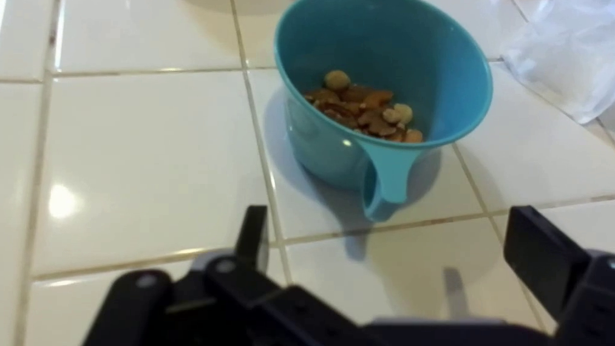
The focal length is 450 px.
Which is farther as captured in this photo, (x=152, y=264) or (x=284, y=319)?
(x=152, y=264)

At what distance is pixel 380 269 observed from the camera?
20.4 cm

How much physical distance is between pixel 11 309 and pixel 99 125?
91 mm

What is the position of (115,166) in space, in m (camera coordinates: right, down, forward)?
(-0.090, -0.003, 0.209)

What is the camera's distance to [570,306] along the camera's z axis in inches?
3.62

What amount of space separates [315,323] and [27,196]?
0.16m

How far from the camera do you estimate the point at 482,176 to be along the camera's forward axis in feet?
0.80

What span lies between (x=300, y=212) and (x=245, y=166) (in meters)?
0.04

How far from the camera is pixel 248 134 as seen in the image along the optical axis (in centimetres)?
23.3

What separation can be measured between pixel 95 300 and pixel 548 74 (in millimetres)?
291

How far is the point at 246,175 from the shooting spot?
0.720ft

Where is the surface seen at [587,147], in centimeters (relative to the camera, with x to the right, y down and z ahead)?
(17.1, -1.5, 27.3)

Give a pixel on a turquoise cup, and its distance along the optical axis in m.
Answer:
[320,147], 0.194 m

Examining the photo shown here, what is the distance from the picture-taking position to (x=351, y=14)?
222 millimetres

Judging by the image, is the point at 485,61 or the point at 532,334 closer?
the point at 532,334

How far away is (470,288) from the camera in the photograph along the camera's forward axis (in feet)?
0.68

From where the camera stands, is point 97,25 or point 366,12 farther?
point 97,25

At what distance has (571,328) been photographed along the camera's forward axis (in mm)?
85
